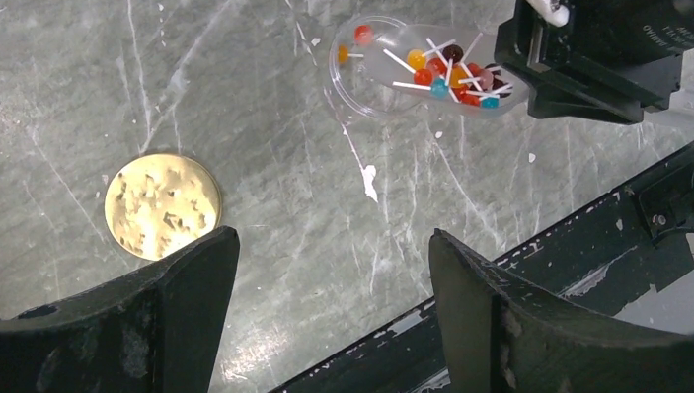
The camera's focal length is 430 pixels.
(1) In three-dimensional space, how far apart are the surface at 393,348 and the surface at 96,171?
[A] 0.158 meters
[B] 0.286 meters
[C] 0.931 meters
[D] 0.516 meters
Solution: [B] 0.286 meters
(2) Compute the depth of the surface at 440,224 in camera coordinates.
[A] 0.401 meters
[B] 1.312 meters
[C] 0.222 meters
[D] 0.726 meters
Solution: [A] 0.401 meters
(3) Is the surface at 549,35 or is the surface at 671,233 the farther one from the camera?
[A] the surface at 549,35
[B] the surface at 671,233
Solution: [B] the surface at 671,233
